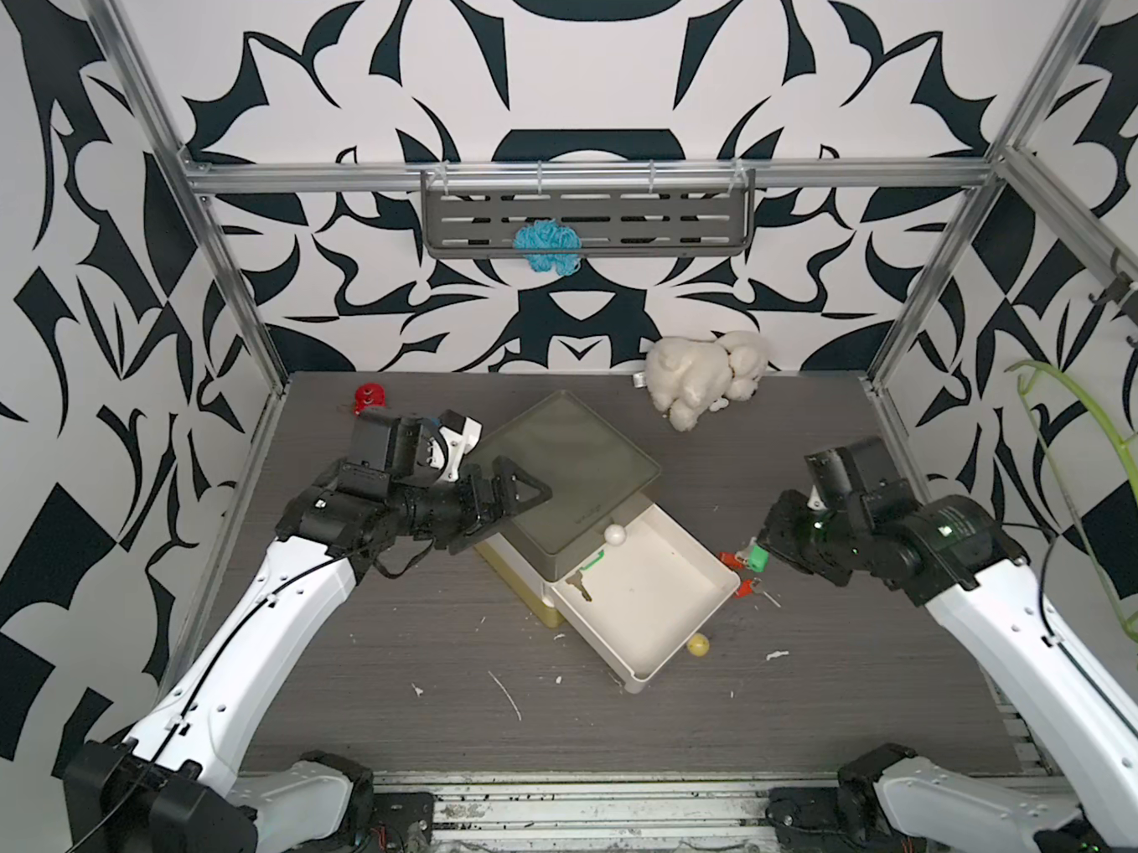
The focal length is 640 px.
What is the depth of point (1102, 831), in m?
0.41
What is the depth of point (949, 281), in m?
1.07
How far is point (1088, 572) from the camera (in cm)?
74.1
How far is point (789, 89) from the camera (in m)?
0.87
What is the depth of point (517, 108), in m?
0.89
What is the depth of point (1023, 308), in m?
0.91
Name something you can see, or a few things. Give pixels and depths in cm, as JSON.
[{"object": "white plush toy", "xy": [685, 377], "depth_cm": 110.5}, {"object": "teal crumpled cloth", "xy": [547, 245], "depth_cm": 92.5}]
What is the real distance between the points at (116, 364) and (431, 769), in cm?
65.7
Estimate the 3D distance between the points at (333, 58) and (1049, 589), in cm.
109.1
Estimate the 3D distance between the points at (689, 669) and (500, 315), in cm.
67.6
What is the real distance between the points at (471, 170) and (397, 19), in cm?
21.1
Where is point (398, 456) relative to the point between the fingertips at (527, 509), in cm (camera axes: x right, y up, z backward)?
-11.5, 6.6, 14.1
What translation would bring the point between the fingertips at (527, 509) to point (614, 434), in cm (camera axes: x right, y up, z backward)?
11.4, 8.9, -13.4
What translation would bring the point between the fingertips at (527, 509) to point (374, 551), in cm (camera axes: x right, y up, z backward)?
-12.5, -1.6, 18.5
